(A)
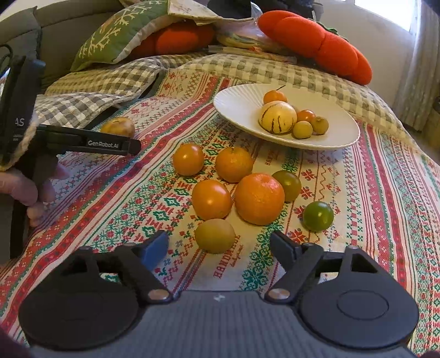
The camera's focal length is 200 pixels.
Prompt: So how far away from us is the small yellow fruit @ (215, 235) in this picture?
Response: 14.3 centimetres

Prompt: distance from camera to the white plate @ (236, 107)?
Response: 28.6 centimetres

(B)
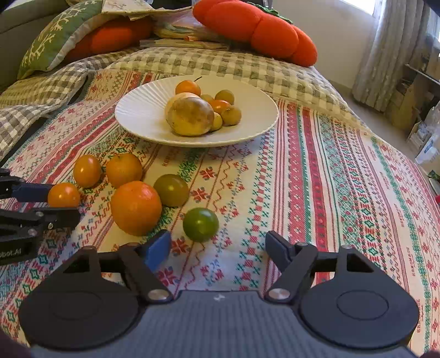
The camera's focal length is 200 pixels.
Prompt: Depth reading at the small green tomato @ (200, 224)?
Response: 15.0 centimetres

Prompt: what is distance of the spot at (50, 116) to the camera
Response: 28.3 centimetres

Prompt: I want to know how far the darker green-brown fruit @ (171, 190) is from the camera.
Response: 17.2 centimetres

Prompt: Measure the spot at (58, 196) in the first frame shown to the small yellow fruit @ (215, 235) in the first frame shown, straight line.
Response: 19.7 centimetres

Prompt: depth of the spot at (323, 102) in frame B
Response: 32.9 centimetres

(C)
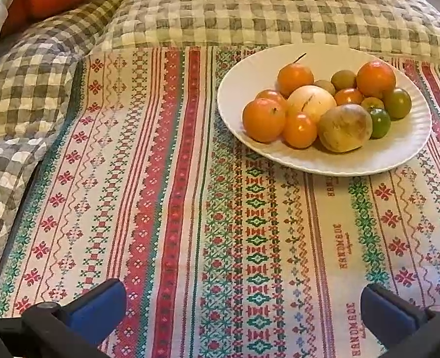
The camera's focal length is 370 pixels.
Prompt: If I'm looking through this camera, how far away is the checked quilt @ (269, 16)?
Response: 44.0 centimetres

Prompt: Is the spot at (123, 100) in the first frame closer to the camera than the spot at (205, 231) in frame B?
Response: no

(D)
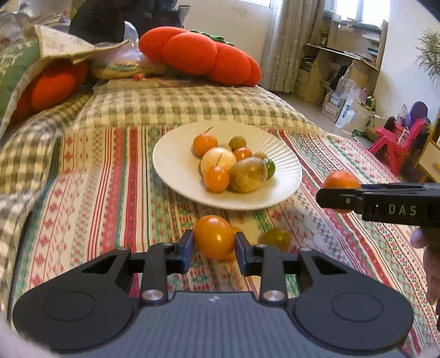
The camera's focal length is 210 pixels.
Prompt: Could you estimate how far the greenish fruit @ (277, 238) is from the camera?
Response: 21.2 centimetres

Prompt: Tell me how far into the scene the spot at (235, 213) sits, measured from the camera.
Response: 26.0 centimetres

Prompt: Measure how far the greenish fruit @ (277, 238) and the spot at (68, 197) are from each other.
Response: 29.2 centimetres

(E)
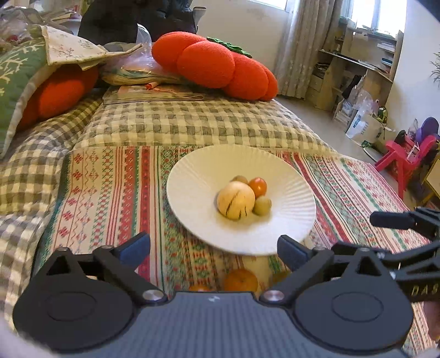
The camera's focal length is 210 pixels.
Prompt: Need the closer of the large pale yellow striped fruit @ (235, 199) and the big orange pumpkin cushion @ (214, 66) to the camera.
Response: the large pale yellow striped fruit

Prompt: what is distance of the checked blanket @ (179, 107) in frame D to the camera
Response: 37.1 centimetres

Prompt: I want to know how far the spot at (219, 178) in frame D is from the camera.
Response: 24.3 centimetres

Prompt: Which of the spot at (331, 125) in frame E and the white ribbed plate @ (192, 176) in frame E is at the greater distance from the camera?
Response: the spot at (331, 125) in frame E

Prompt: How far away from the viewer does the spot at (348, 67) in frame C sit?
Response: 39.4 centimetres

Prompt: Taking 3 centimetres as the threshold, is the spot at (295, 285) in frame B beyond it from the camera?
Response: yes

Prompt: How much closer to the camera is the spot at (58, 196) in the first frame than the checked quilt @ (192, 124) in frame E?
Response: 17.8 centimetres

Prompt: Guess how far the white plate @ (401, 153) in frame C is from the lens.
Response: 29.2 centimetres

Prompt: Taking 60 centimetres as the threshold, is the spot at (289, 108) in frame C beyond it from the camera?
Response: no

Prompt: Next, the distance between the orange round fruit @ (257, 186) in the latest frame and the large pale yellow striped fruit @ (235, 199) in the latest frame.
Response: 5.6 centimetres

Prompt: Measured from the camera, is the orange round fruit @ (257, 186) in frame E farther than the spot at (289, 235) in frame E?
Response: yes

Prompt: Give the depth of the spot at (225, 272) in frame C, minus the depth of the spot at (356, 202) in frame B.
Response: 6.7 centimetres

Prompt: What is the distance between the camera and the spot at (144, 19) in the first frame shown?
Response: 38.3 centimetres

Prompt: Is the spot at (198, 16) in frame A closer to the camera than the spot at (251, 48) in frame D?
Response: yes

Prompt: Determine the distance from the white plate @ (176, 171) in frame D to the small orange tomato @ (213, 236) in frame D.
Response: 14.8 centimetres

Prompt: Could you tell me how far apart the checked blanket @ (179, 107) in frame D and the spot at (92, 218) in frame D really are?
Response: 25.7 centimetres

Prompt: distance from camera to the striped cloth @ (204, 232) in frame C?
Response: 30.3 centimetres

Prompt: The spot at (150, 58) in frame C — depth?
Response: 44.0 centimetres

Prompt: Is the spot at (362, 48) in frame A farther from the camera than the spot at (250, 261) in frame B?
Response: yes

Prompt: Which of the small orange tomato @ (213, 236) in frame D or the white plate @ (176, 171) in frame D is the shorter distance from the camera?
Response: the small orange tomato

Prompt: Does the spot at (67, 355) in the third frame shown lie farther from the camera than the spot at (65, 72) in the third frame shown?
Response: no

